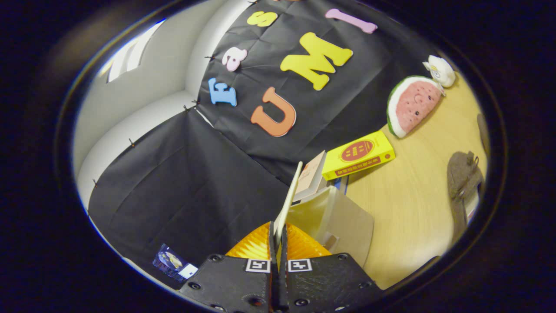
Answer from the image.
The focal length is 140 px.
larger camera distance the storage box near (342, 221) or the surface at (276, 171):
the surface at (276, 171)
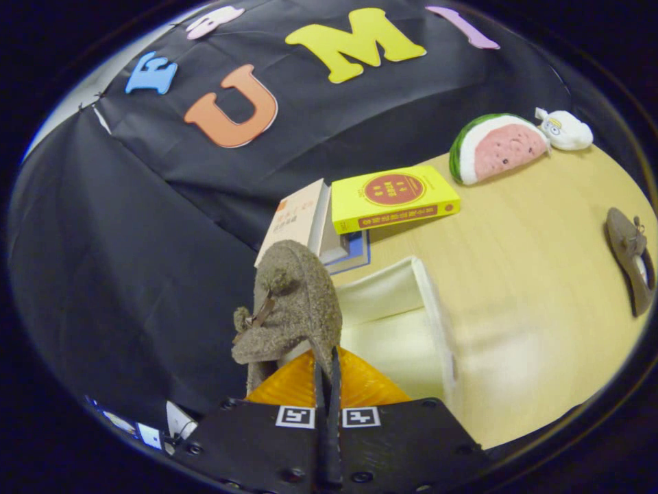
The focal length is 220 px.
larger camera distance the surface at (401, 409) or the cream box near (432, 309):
the cream box near (432, 309)
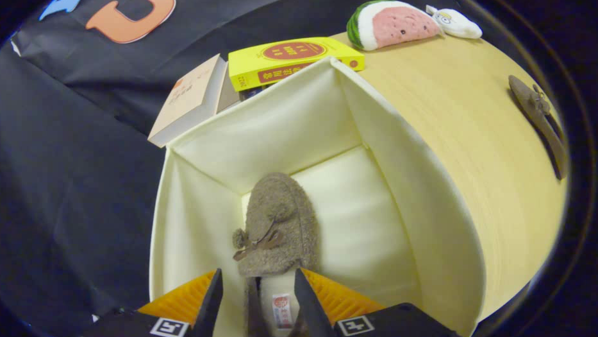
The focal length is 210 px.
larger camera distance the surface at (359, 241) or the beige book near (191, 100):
the beige book near (191, 100)
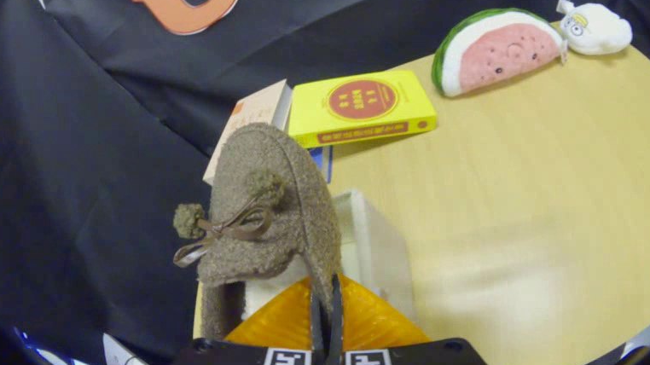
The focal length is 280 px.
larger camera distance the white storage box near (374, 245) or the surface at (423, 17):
the surface at (423, 17)
